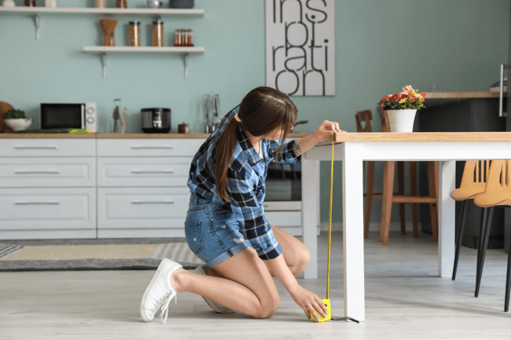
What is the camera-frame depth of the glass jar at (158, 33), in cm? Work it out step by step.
Opposite edges: (158, 19), (158, 47)
Actual size parallel to the image plane ≈ 23.2 cm
Size in the image = 47 - 19 = 28 px
Focal length ≈ 480 px
Depth = focal length · actual size / size in the image = 480 · 23.2 / 28 = 397.7 cm
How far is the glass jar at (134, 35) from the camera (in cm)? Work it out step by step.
Opposite edges: (134, 20), (134, 46)
Actual size parallel to the image plane ≈ 21.6 cm
Size in the image = 46 - 20 = 26 px
Depth = focal length · actual size / size in the image = 480 · 21.6 / 26 = 398.8 cm
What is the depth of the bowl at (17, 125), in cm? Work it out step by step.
Opposite edges: (4, 122), (31, 121)
Actual size parallel to the image plane ≈ 21.5 cm
Size in the image = √((31 - 4)² + (122 - 121)²) = 27 px
Depth = focal length · actual size / size in the image = 480 · 21.5 / 27 = 382.2 cm
